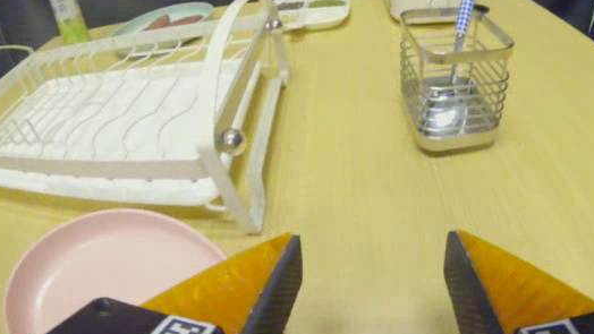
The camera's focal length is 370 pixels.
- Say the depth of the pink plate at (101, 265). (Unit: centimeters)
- about 21.7 cm
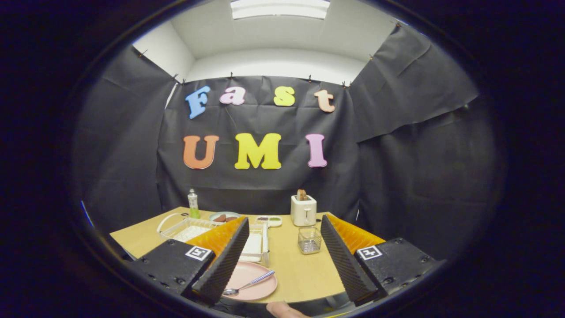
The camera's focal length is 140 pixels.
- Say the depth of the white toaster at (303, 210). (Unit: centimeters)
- about 69.9 cm
